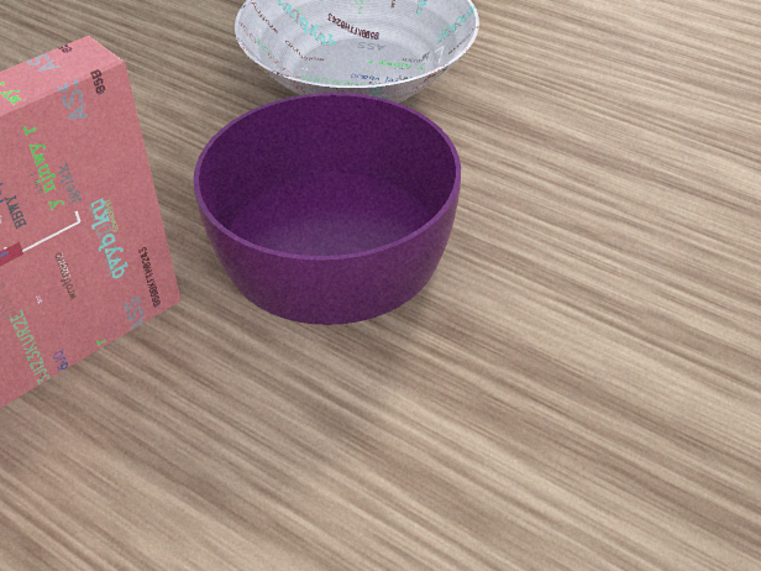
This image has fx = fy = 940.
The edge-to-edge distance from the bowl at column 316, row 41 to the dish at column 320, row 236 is 0.3 in.
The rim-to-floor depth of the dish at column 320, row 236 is 1.3 in.
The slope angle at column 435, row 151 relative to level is 86 degrees.
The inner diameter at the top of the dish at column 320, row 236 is 3.4 in.
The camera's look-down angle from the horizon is 45 degrees.
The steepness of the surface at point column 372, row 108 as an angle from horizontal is 88 degrees.
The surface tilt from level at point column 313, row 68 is 0 degrees.
